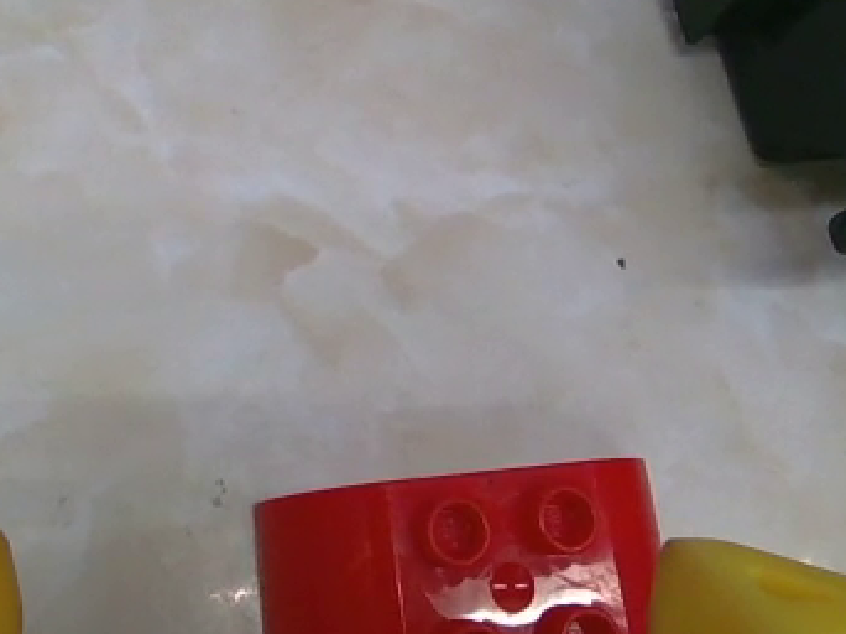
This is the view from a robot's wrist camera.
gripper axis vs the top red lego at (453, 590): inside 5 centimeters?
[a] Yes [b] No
[a] Yes
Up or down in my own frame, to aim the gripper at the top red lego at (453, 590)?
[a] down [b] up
[a] down
